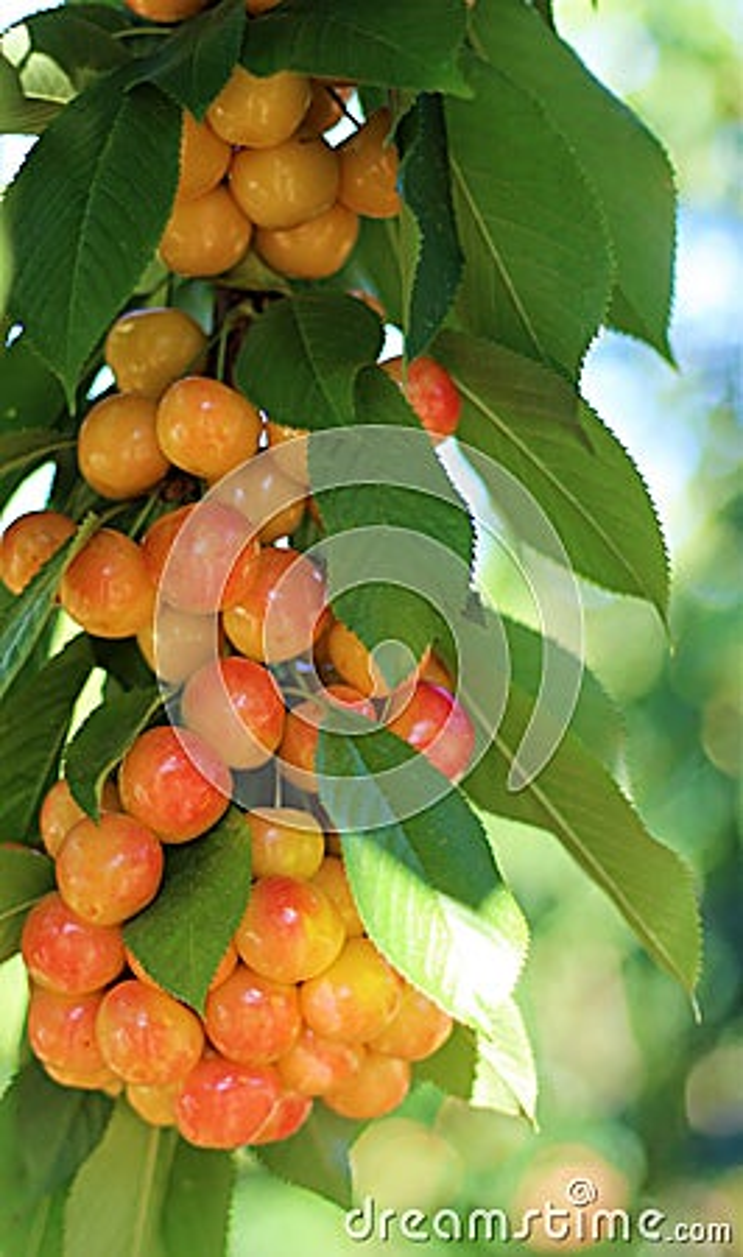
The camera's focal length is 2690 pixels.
**Question:** Please tell me the depth of the cherry @ <202, 557> as seen from the camera. Round it. Tell me briefly.
**Answer:** 52 centimetres, roughly.

**Question:** is the cherry @ <202, 557> thinner than 5 centimetres across
(yes/no)
**Answer:** yes

**Question:** Width of the ripe cherry @ <174, 783> please. Round it. Tell me briefly.
**Answer:** I'd estimate 2 centimetres.

